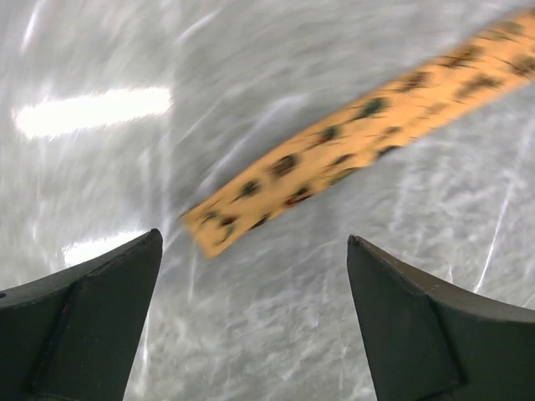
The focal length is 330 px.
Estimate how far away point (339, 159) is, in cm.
22.8
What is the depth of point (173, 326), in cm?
23.8
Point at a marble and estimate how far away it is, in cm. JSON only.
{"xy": [138, 104], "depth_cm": 20.1}
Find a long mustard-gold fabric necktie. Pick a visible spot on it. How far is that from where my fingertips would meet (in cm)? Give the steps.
Where the fingertips would meet: at (253, 241), depth ≈ 14.9 cm
Long mustard-gold fabric necktie: at (493, 64), depth ≈ 23.6 cm
Ahead = object depth − fingertip depth = 23.6 − 14.9 = 8.7 cm
Right of the fingertips ≈ 17.2 cm
Down from the fingertips ≈ -11.8 cm
Total distance = √(ahead² + right² + down²) = √(8.7² + 17.2² + (-11.8)²) = 22.6 cm
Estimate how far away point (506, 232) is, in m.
0.29
